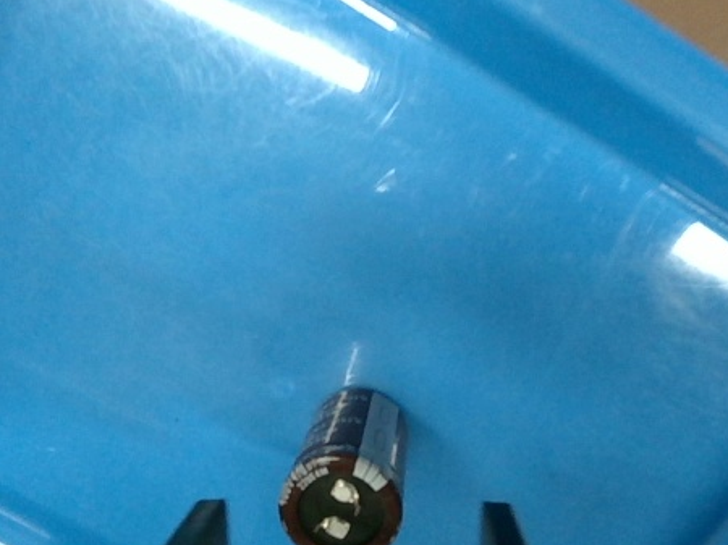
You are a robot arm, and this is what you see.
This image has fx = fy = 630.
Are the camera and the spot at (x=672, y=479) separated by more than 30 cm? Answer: Nope.
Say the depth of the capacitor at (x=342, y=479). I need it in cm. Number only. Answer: 14.2
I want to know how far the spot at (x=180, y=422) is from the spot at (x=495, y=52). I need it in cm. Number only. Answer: 14.2
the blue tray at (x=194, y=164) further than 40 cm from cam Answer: Nope.
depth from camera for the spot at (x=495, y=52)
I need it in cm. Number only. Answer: 16.1
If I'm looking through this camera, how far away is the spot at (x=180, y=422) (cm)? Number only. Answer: 19.6
